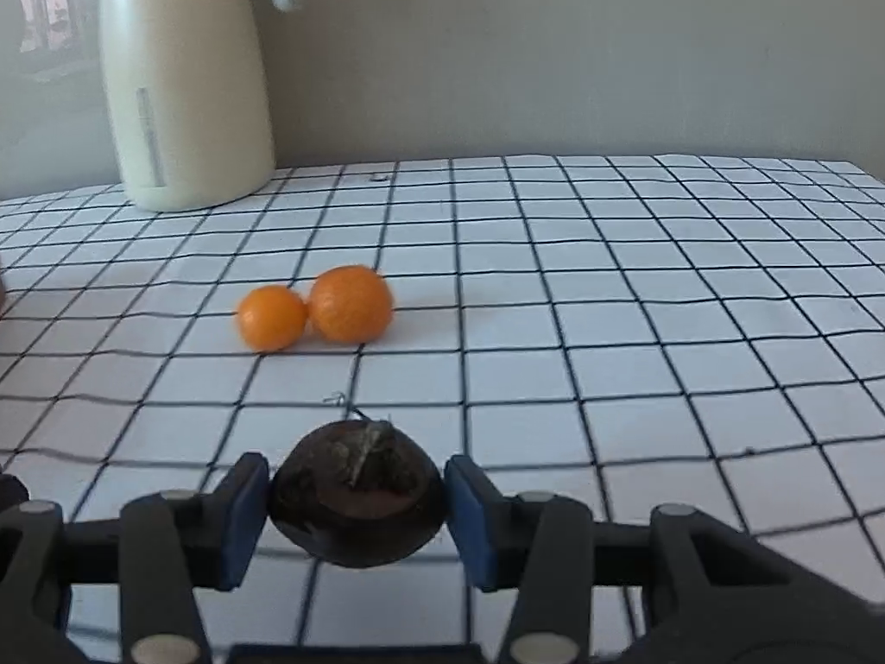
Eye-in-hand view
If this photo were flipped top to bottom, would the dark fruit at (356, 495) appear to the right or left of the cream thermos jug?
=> Right
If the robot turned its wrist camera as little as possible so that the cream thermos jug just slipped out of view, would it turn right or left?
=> Right
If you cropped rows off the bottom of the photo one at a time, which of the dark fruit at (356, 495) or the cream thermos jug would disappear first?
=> The dark fruit
